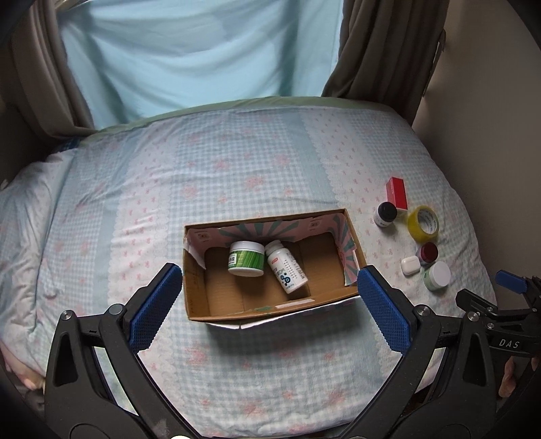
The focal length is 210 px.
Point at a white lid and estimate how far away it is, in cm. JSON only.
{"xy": [252, 246], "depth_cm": 37.9}
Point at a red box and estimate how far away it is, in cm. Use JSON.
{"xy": [395, 185], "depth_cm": 49.5}
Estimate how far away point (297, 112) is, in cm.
68.4
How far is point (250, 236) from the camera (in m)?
0.415
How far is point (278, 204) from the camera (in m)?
0.498
